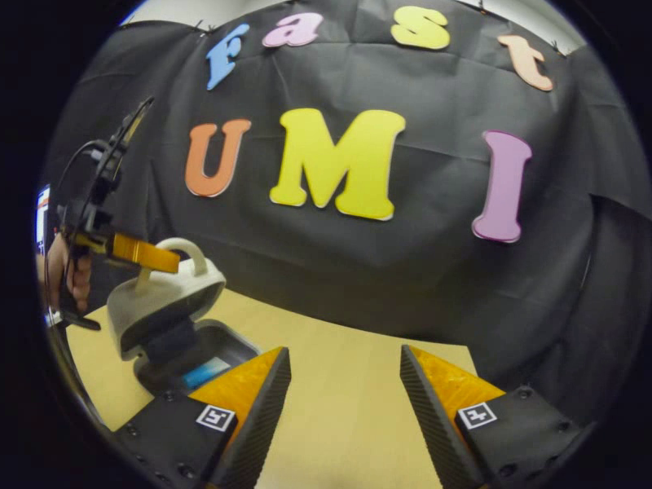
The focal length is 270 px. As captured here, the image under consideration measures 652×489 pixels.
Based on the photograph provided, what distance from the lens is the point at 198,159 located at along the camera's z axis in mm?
865

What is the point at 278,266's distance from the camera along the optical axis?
776 millimetres

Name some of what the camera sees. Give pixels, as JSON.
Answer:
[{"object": "suitcase lid", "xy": [165, 303]}, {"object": "blue skin care product", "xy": [205, 372]}]

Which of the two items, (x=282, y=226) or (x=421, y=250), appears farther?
(x=282, y=226)

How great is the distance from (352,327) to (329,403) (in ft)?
1.075

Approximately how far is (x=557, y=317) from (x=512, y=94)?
0.806 m

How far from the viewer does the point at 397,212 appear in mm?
622

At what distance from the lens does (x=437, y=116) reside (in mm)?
559

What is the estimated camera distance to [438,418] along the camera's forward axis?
0.229 feet

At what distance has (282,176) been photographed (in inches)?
28.71

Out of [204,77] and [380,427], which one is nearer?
[380,427]

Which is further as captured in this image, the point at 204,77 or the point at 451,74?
the point at 204,77

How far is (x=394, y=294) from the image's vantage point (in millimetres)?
669

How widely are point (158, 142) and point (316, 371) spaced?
1274 mm

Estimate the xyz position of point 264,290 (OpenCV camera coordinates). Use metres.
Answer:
(-0.202, 0.169, 0.812)

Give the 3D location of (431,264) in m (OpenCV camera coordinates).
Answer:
(0.267, 0.058, 0.615)

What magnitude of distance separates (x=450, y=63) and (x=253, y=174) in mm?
750

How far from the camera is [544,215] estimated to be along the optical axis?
51.3cm
